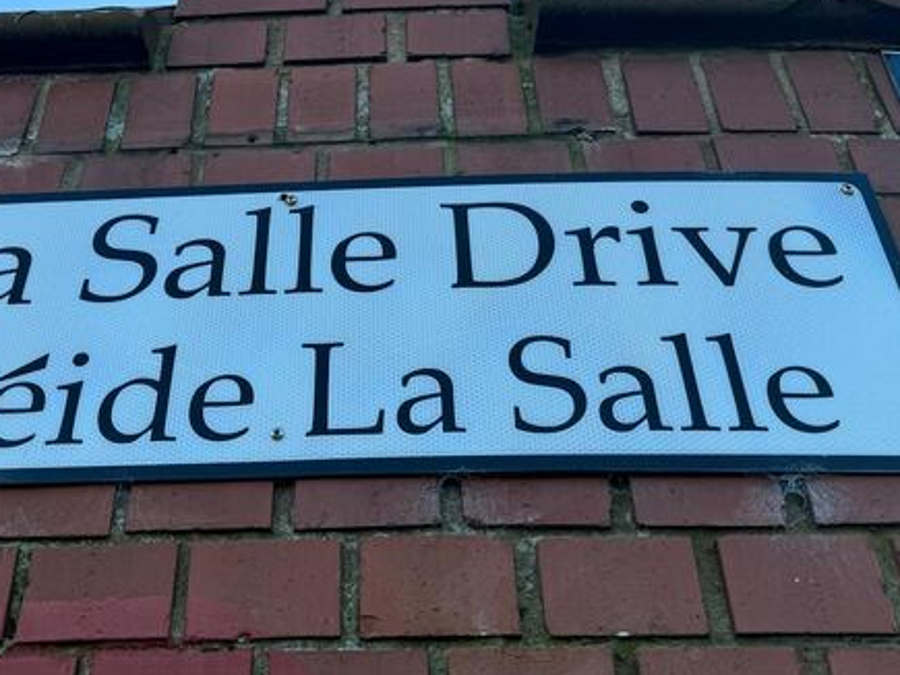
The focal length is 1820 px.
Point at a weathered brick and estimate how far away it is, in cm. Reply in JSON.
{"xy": [803, 587], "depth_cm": 126.4}
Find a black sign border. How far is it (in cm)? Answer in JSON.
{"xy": [321, 471], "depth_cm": 133.2}
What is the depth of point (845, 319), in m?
1.413
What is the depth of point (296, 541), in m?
1.301
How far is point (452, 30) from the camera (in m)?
1.679
